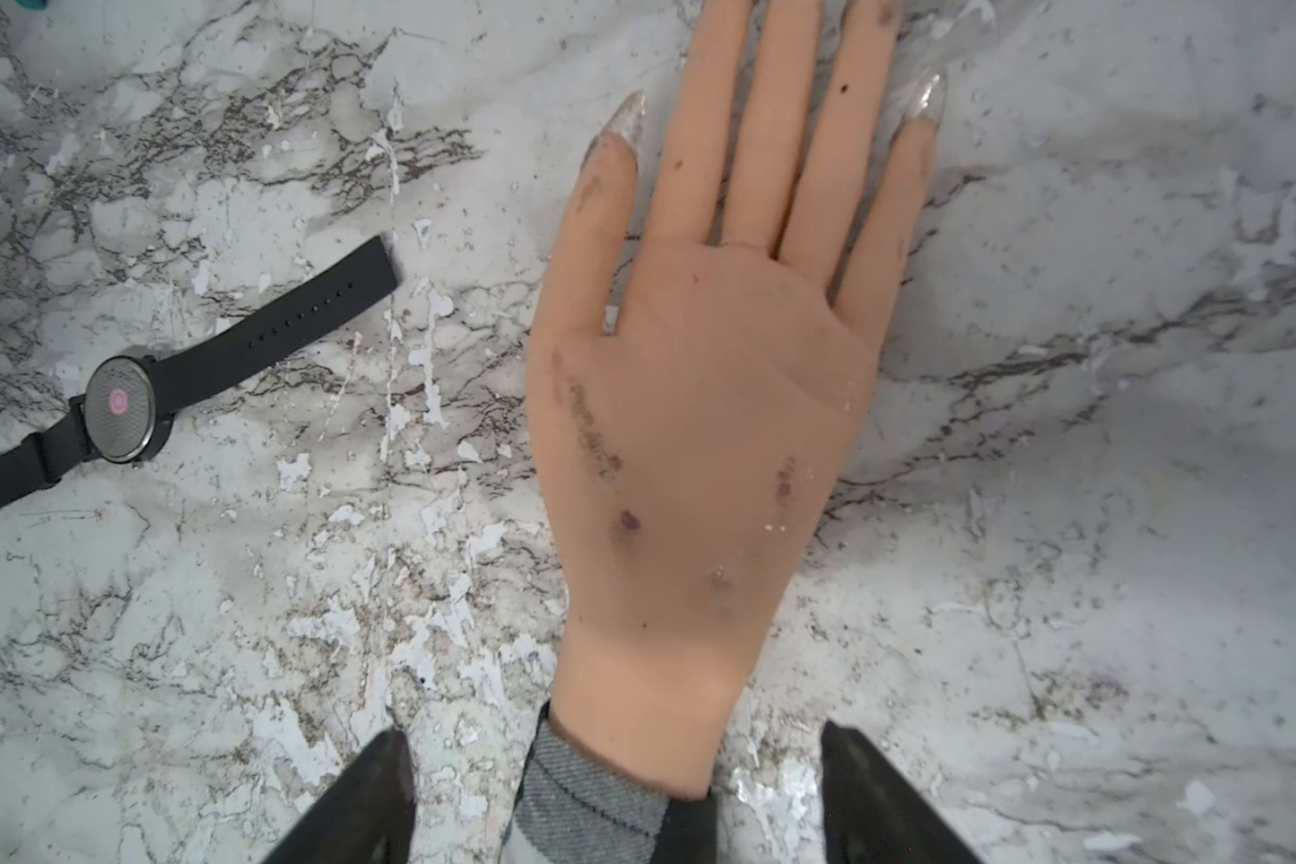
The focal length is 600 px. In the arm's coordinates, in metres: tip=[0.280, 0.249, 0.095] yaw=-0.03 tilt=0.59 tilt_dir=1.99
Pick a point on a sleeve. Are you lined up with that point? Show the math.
Sleeve: pixel (591, 850)
Spot straight below the gripper: (659, 673)
Offset right in the image ~ -0.015 m
Offset up in the image ~ -0.036 m
Image right, in the arm's axes = (cos(yaw), sin(yaw)) = (cos(-0.03), sin(-0.03)) = (1.000, -0.030)
Image up, in the arm's axes = (-sin(yaw), cos(yaw)) = (0.030, 1.000)
Move = offset right * image right + offset up * image up = -0.015 * (1.000, -0.030) + (-0.036) * (0.030, 1.000) = (-0.016, -0.036) m
Target = tip + move = (0.280, 0.249) + (-0.016, -0.036) = (0.264, 0.213) m
Length of the move = sqrt((-0.016)**2 + (-0.036)**2) = 0.039 m
Lined up (within 0.02 m)? 0.039 >= 0.02, so no
